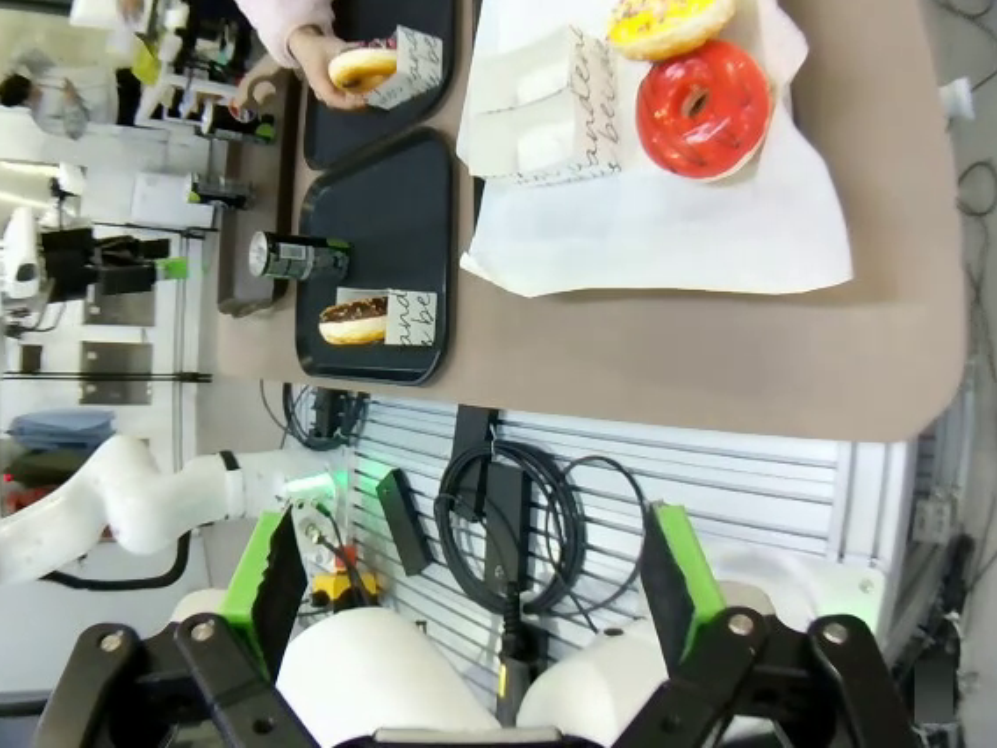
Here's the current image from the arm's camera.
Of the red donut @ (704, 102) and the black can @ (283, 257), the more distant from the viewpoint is the black can.
